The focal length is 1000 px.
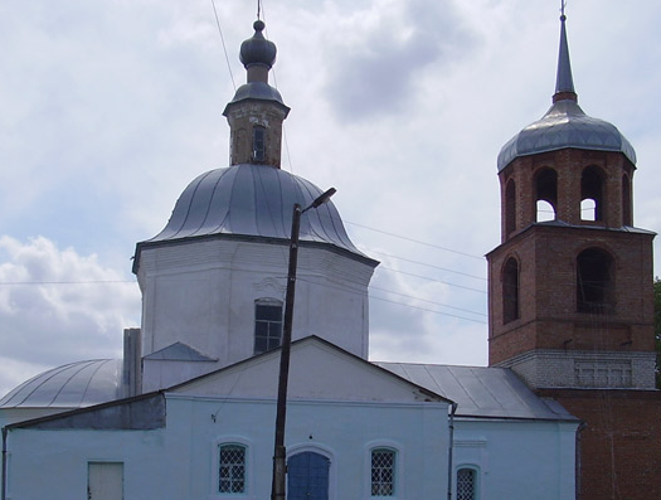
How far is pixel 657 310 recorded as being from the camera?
38698 mm

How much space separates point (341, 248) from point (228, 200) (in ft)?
10.3

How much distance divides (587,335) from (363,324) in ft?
19.4

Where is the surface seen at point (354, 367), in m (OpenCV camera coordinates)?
(0.51, 2.50, 21.33)

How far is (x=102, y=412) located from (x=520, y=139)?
13777 millimetres

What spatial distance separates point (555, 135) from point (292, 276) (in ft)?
42.0

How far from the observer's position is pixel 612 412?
2530cm

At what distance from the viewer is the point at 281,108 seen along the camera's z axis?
2765 centimetres

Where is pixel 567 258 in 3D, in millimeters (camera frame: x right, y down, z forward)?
(6191, 230, 26081)

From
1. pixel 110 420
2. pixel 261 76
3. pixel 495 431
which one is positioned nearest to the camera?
pixel 110 420

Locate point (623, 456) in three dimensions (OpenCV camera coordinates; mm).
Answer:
(7424, 5225, 25095)

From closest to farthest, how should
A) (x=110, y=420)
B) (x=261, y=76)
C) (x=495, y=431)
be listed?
(x=110, y=420) → (x=495, y=431) → (x=261, y=76)

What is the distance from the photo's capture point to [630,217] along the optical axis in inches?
1064

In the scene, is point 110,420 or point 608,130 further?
point 608,130

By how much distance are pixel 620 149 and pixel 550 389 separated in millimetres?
6678

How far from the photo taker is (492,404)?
2466 centimetres

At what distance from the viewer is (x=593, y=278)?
27237 mm

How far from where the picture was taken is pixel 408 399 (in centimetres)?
2154

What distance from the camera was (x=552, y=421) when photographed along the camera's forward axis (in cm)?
2416

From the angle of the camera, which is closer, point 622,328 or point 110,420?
point 110,420

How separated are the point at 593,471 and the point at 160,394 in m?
11.3

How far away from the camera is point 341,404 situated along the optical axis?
2111 centimetres

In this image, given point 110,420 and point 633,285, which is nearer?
point 110,420
